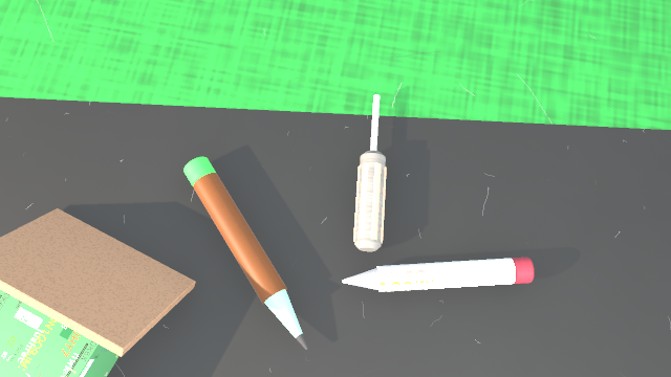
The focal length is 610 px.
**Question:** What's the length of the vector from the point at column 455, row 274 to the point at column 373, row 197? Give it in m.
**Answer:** Approx. 0.070 m.

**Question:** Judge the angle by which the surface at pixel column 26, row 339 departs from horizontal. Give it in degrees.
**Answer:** Approx. 0°.

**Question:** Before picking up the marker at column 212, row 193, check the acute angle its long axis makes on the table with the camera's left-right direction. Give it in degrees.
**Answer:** Approx. 57°.

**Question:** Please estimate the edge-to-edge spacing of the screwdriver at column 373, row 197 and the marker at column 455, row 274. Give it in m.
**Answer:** Approx. 0.010 m.

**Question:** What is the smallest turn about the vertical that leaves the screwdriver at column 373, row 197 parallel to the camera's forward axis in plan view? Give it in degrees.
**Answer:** Approx. 1°.

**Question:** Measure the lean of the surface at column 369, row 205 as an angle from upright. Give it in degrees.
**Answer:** Approx. 83°.

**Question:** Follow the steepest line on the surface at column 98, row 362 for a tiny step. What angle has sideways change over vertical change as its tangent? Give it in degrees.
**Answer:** Approx. 0°.

